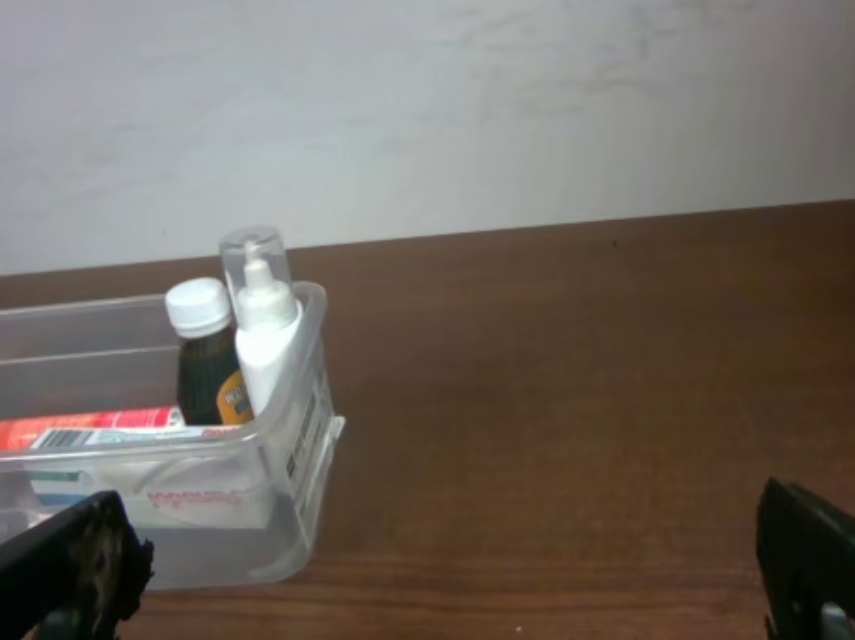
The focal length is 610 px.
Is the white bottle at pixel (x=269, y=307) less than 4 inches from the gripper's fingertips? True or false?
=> false
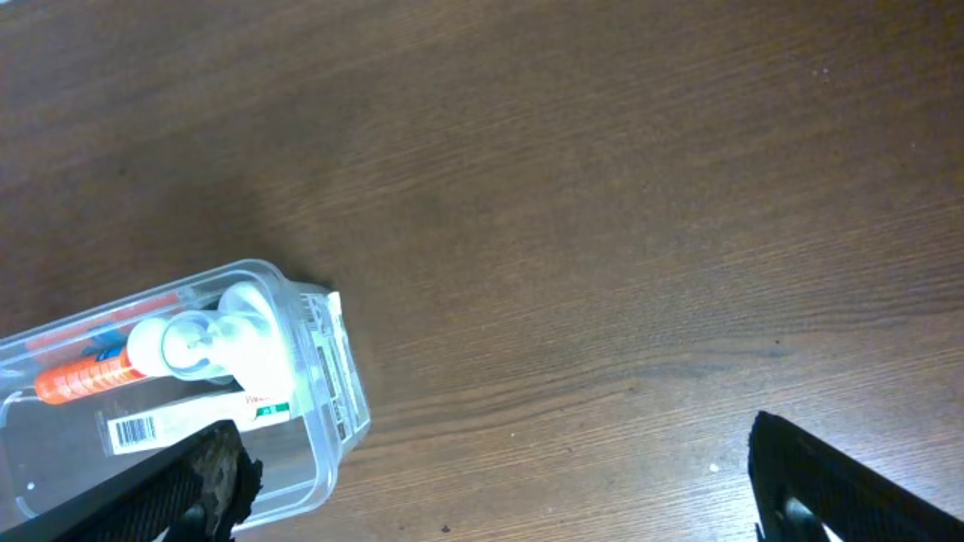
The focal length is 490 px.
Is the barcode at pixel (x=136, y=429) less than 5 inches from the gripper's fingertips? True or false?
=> false
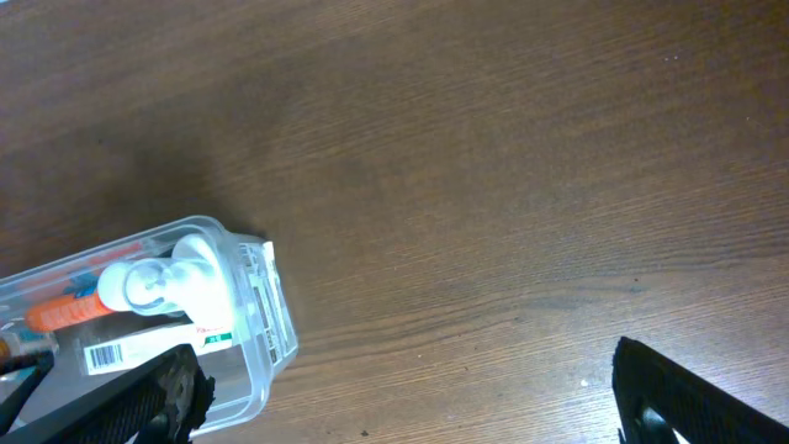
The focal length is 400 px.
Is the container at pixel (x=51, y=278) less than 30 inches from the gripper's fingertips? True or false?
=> true
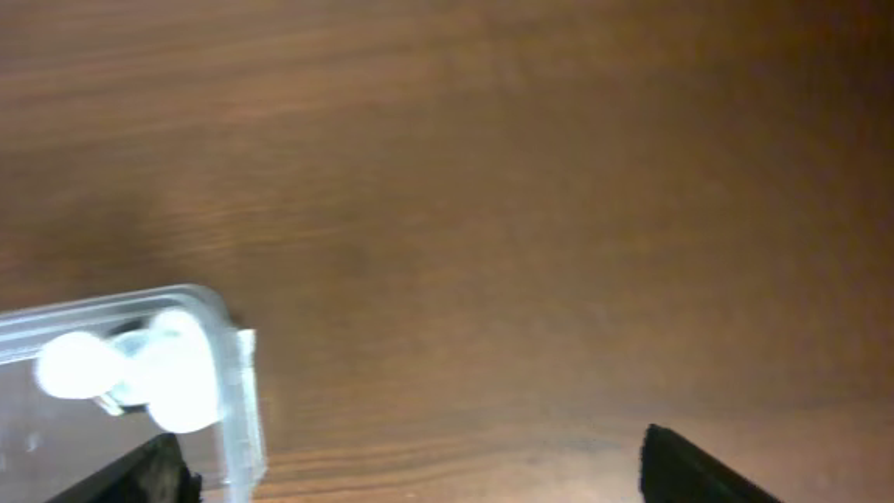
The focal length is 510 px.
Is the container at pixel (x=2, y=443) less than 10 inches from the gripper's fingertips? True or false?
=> false
